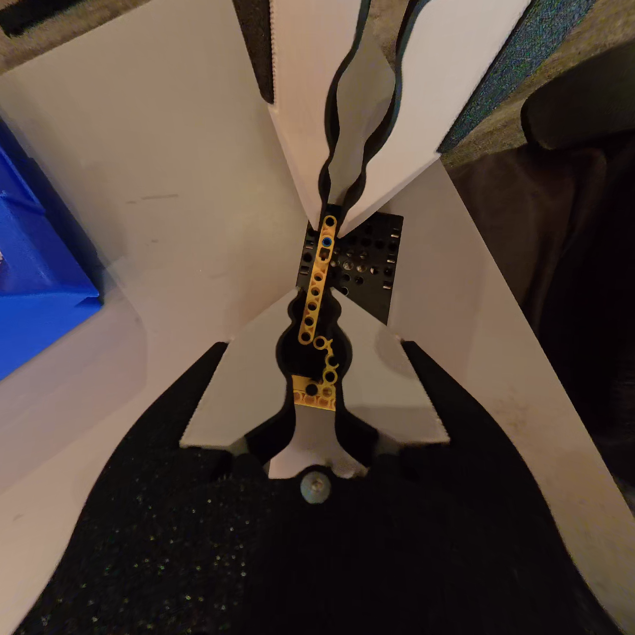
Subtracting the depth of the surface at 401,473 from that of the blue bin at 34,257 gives 7.3 centimeters.
